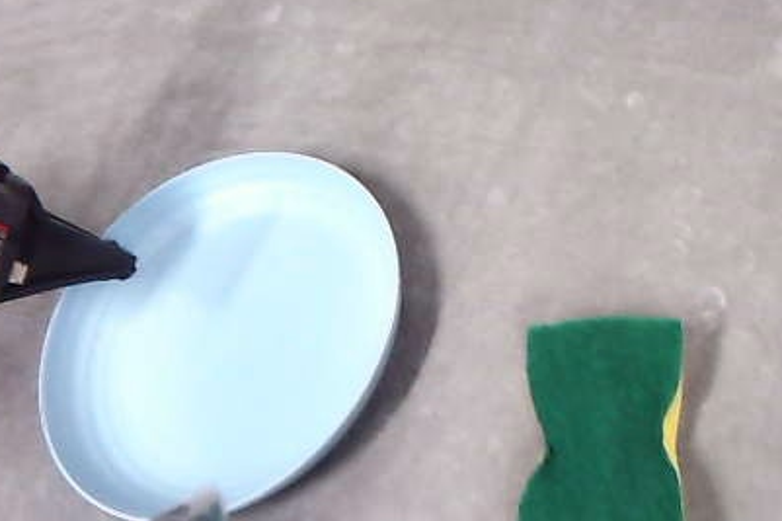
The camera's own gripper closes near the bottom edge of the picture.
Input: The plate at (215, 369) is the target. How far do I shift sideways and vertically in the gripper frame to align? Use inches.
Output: left by 6.1, down by 4.0
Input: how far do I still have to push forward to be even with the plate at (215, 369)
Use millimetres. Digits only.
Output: 301
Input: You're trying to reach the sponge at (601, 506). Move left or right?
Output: right
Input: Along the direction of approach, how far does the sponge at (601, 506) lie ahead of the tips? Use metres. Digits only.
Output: 0.175
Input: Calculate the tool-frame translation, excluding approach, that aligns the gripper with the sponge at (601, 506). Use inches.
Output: right by 1.3, down by 4.2
